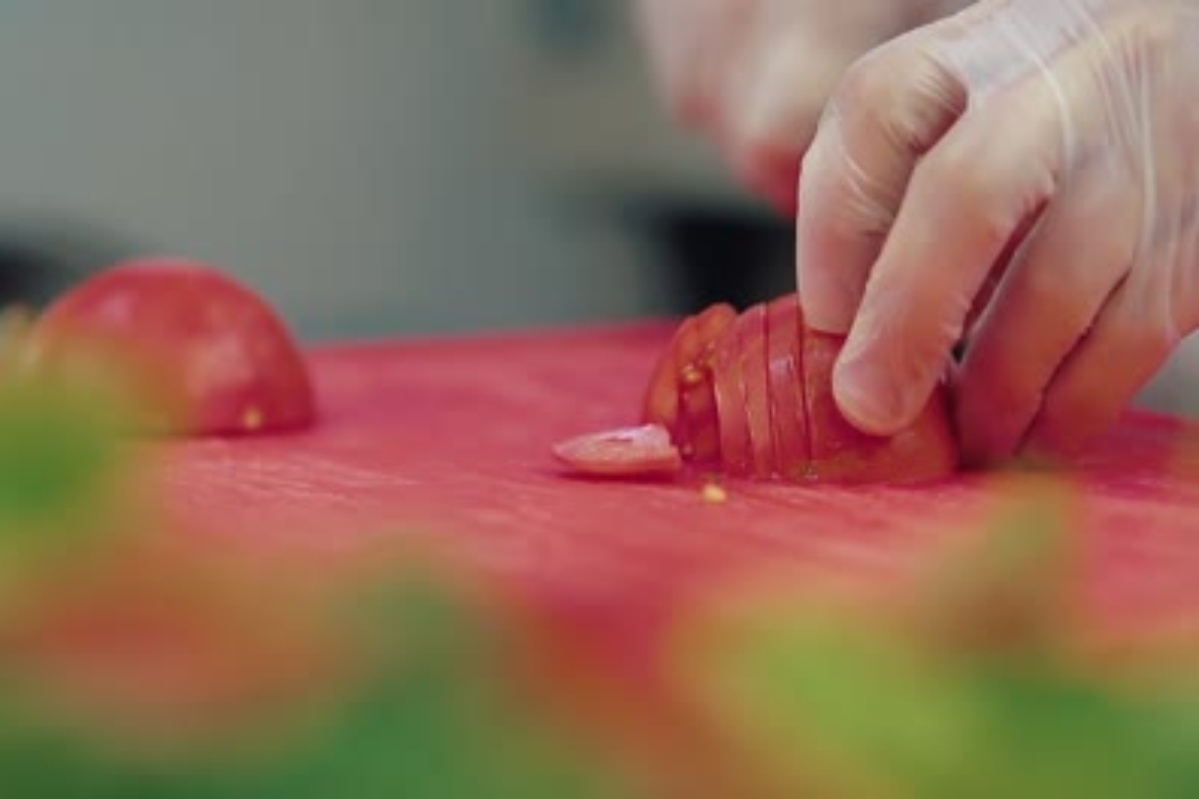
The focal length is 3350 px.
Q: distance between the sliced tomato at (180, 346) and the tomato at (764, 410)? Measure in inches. I'd say 6.2in.
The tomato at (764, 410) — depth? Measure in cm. The camera is 69.0cm from the tomato at (764, 410).
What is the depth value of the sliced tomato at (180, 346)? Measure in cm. 77.9cm, roughly.
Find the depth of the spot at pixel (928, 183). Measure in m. Maybe 0.670m.
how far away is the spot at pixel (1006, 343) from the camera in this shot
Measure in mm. The depth is 693mm.
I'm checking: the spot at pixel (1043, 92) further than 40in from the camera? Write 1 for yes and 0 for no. 0
